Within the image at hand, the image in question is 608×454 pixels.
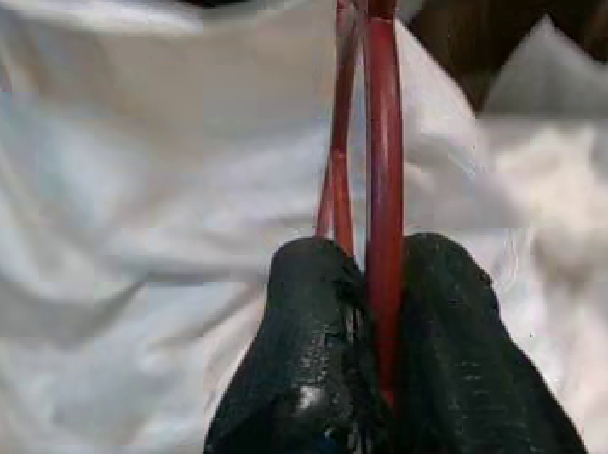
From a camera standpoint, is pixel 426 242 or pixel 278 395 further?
pixel 426 242

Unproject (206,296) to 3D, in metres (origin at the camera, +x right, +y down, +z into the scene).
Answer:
(-0.038, 0.027, 0.268)

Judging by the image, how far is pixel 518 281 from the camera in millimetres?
292

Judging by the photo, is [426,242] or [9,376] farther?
[9,376]

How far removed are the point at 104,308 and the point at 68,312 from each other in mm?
13

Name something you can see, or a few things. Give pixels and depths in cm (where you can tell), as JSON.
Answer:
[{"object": "white cloth", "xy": [142, 184], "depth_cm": 26.6}, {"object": "thin red hanger", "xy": [384, 116]}]

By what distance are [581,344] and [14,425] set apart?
0.767 feet

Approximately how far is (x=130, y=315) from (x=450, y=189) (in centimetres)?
13.5

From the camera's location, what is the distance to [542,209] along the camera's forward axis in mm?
499

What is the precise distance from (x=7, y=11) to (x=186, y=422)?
0.160 meters

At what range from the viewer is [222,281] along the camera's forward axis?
0.887ft

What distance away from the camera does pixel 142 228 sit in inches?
10.53

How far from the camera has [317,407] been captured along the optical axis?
2.42 inches

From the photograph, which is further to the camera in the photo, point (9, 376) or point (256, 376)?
point (9, 376)

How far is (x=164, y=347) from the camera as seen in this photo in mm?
257

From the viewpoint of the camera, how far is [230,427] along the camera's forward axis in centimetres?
6.5

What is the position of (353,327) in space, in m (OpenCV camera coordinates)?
(0.005, 0.011, 0.072)

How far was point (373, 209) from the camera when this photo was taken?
8.2 centimetres
